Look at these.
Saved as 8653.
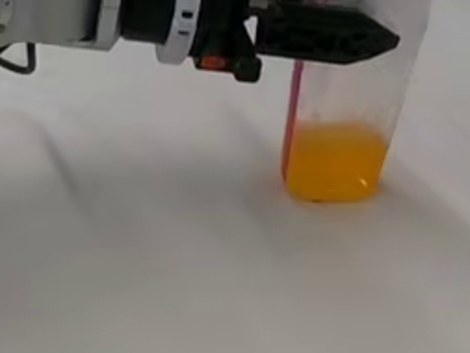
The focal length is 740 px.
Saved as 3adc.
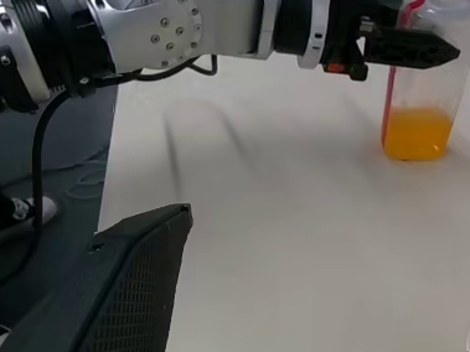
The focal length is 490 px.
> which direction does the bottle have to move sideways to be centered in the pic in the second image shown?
left
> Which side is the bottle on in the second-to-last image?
right
